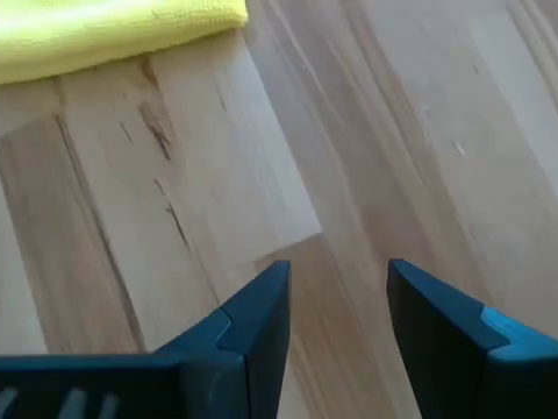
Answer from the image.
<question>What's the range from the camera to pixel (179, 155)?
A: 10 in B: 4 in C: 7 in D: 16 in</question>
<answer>C: 7 in</answer>
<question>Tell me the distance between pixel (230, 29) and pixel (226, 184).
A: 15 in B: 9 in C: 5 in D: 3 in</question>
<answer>D: 3 in</answer>
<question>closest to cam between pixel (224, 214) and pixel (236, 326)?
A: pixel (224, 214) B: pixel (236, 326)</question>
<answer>B: pixel (236, 326)</answer>
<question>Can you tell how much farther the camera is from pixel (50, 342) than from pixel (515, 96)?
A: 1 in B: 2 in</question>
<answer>A: 1 in</answer>
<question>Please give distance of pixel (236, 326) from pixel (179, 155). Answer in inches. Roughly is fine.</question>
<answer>5 in.</answer>
